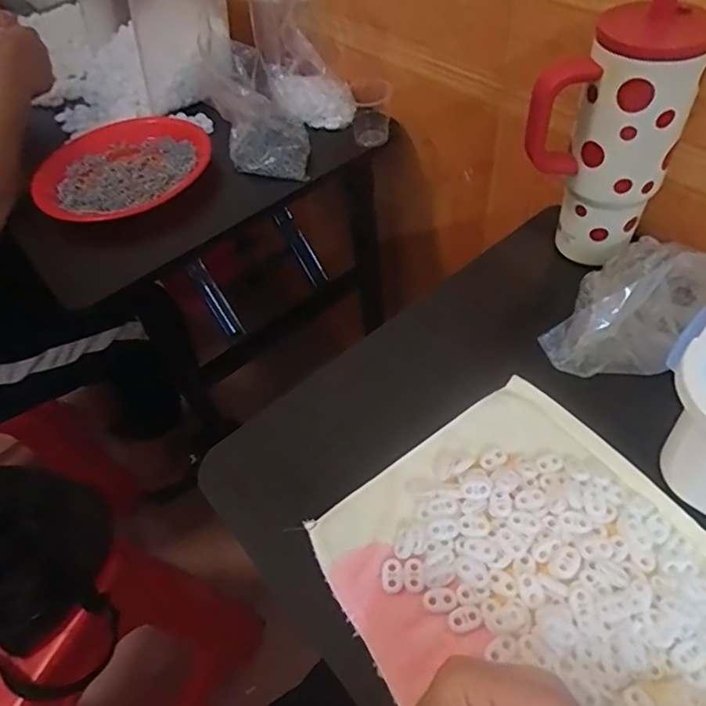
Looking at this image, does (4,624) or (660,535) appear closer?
(660,535)

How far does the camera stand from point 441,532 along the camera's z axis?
0.392 meters

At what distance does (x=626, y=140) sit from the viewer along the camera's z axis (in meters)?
0.448

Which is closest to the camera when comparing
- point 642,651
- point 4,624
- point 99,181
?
point 642,651

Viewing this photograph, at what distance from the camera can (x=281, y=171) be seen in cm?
72.7

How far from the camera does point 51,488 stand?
740 mm

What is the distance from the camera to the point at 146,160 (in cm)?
80.5

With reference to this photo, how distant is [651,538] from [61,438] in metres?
1.136

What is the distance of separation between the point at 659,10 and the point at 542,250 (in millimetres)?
230

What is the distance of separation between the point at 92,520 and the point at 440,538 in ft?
1.802

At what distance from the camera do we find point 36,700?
0.623 metres

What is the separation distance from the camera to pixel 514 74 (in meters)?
0.610

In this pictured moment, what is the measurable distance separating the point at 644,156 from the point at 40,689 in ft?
2.721

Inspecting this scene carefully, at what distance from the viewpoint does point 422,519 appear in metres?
0.406

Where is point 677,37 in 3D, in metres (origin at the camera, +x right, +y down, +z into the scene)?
(0.244, -0.237, 0.415)

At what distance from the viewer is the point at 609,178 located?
477 millimetres

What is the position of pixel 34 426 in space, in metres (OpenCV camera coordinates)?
(-0.645, 0.148, 1.117)

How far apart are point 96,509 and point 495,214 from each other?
26.92 inches

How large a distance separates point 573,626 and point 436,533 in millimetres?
101

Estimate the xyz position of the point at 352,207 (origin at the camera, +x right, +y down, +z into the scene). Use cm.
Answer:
(-0.1, -23.3, 88.4)

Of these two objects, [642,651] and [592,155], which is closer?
[642,651]

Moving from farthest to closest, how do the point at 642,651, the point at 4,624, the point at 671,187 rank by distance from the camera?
the point at 4,624 → the point at 671,187 → the point at 642,651

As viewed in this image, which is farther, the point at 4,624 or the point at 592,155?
the point at 4,624
